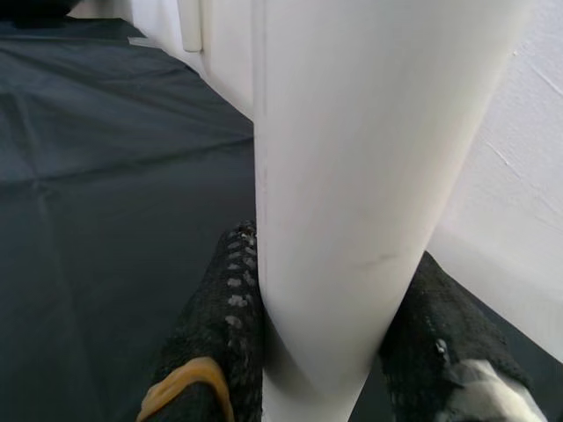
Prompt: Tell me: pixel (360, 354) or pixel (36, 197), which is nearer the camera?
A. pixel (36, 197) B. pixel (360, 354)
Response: B.

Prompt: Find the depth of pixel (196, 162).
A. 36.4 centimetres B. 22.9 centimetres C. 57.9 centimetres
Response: A.

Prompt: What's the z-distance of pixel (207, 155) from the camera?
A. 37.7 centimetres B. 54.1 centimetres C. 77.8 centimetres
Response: A.

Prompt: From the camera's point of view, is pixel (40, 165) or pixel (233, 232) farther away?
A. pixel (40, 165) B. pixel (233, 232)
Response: A.

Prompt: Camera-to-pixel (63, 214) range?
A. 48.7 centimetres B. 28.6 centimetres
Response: B.

